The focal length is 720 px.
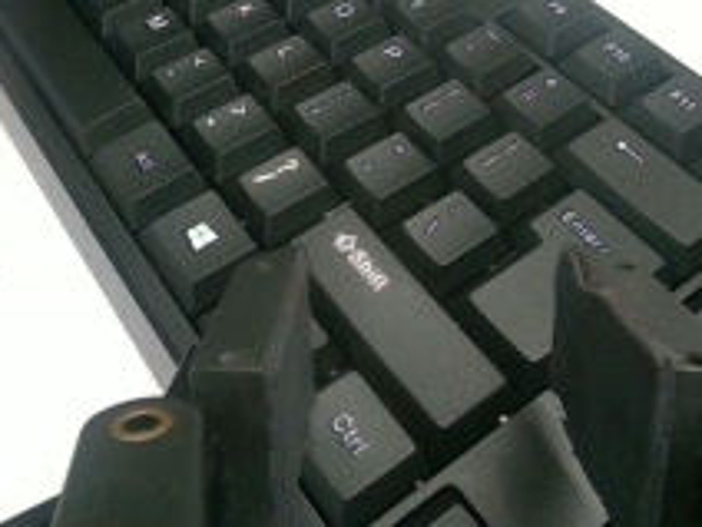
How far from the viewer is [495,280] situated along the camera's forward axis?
12.7 cm

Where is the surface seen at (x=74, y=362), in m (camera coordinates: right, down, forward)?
(-0.054, 0.020, 0.143)

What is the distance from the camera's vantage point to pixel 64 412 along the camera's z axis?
13.7 cm

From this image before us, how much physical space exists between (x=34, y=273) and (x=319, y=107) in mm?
71

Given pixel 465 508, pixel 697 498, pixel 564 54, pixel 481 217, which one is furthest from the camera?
pixel 564 54

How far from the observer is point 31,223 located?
16.3 cm

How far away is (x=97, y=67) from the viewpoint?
164 mm

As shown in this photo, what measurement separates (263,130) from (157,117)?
0.029 meters

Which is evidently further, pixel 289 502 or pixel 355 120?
pixel 355 120

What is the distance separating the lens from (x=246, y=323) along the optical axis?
8.0 centimetres

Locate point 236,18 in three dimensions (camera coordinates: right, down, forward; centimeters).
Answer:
(-2.7, -5.7, 16.9)

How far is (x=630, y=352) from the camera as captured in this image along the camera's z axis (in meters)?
0.075

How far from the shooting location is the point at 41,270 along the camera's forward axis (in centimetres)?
15.6

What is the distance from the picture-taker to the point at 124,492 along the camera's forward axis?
6.0 cm

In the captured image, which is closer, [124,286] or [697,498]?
[697,498]

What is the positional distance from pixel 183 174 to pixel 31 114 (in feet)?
0.150

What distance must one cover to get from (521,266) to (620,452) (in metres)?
0.054

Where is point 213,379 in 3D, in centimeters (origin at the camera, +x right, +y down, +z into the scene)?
(-1.4, 1.1, 7.1)

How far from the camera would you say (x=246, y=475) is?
0.240 ft

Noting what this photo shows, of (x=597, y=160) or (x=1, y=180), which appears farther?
(x=1, y=180)

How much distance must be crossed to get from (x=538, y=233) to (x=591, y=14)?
6.5 centimetres

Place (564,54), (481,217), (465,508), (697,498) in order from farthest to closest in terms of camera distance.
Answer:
(564,54), (481,217), (465,508), (697,498)

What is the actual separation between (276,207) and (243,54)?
0.048 meters
